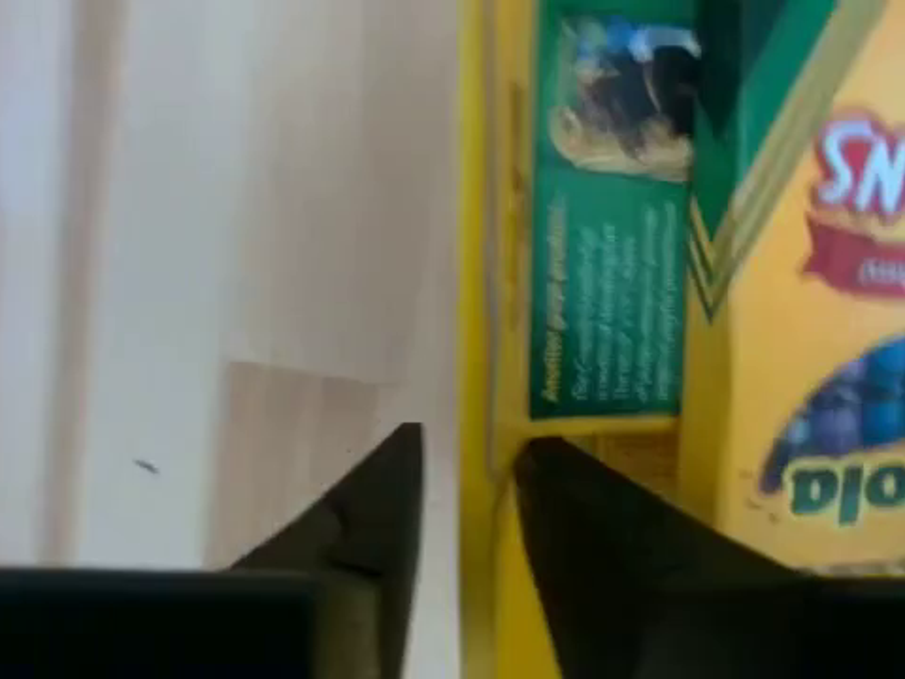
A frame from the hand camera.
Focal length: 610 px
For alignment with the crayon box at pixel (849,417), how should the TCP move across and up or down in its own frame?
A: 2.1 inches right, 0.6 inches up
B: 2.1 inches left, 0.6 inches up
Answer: A
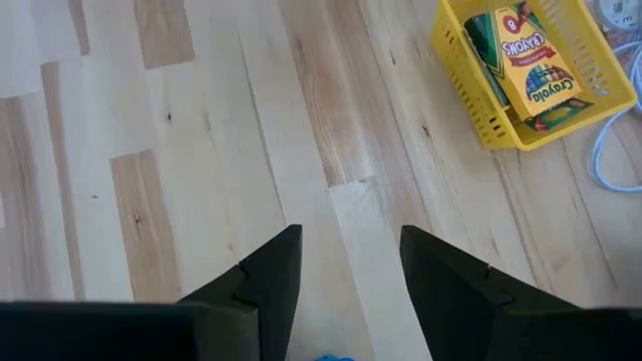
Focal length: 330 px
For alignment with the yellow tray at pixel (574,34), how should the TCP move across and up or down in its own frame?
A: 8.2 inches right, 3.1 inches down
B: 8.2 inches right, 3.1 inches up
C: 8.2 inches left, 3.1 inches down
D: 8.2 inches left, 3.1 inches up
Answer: B
